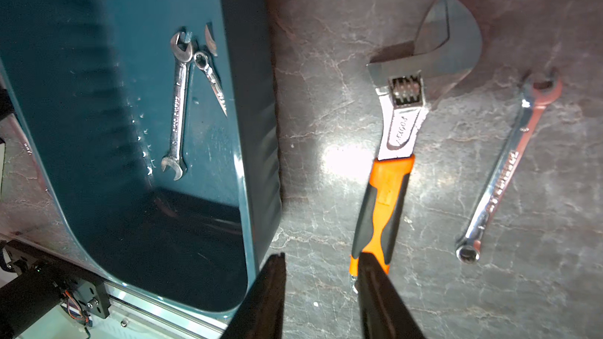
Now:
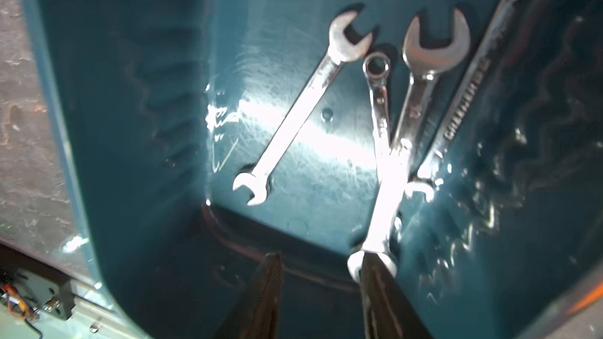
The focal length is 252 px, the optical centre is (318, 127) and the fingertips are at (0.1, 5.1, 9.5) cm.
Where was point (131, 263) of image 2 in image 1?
[97, 233]
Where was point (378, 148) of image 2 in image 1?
[227, 115]
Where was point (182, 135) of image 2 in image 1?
[119, 137]
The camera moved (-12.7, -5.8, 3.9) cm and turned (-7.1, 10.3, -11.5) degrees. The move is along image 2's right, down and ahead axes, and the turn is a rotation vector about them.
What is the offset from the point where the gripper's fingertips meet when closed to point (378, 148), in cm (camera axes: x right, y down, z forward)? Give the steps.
In image 1: (227, 115)
Lens distortion: small
With the camera's turn undone = (227, 115) rotated by (7.1, -10.3, 11.5) degrees = (178, 56)
Shift in x = 178 − 378 = -200 px
Pixels from centre = 178 − 318 = -140 px
Depth = (focal length × move right − pixels from centre × move ahead) / shift = (252 × (-12.7) − (-140) × 3.9) / (-200) = (-3200.4 − (-546)) / (-200) = -2654.4 / (-200) = 13.3 cm
Right of the camera = (x − centre x) × depth / focal length = (378 − 318) × 13.3 / 252 = 3.2 cm
Down from the camera = (y − centre y) × depth / focal length = (148 − 127) × 13.3 / 252 = 1.1 cm
Offset = (right, down, depth) − fingertips = (3.2, 1.1, 13.3) − (0.1, 5.1, 9.5) = (3.1, -4.0, 3.8) cm
Between the fingers? no
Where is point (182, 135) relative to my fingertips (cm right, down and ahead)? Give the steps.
In image 1: (119, 137)
Lens distortion: small
With the camera's turn undone = (119, 137) rotated by (7.1, -10.3, 11.5) degrees = (35, 52)
Shift in x = 35 − 182 = -147 px
Pixels from centre = 35 − 318 = -283 px
Depth = (focal length × move right − pixels from centre × move ahead) / shift = (252 × (-12.7) − (-283) × 3.9) / (-147) = (-3200.4 − (-1103.7)) / (-147) = -2096.7 / (-147) = 14.3 cm
Right of the camera = (x − centre x) × depth / focal length = (182 − 318) × 14.3 / 252 = -7.7 cm
Down from the camera = (y − centre y) × depth / focal length = (135 − 127) × 14.3 / 252 = 0.5 cm
Offset = (right, down, depth) − fingertips = (-7.7, 0.5, 14.3) − (0.1, 5.1, 9.5) = (-7.8, -4.6, 4.8) cm
Between the fingers? no
